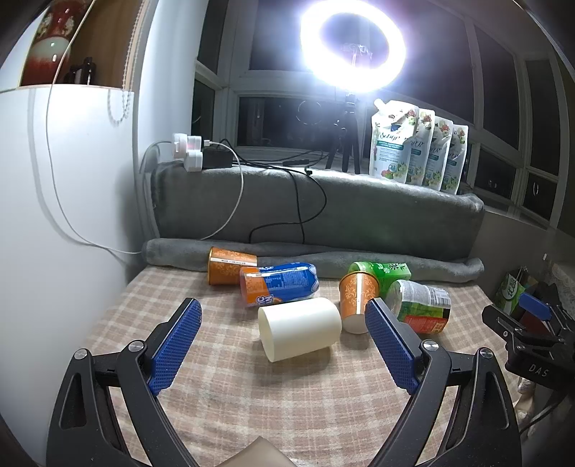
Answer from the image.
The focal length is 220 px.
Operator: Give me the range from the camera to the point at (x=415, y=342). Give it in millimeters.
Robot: 70 millimeters.
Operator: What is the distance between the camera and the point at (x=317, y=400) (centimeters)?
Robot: Close to 20.5 centimeters.
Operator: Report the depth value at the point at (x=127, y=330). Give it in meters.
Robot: Close to 0.259 meters.
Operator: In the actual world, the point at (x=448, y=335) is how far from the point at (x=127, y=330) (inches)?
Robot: Roughly 21.0 inches in a straight line.
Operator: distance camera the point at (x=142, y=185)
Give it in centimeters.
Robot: Maybe 41.7 centimeters.
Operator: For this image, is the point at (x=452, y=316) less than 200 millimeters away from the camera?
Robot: no
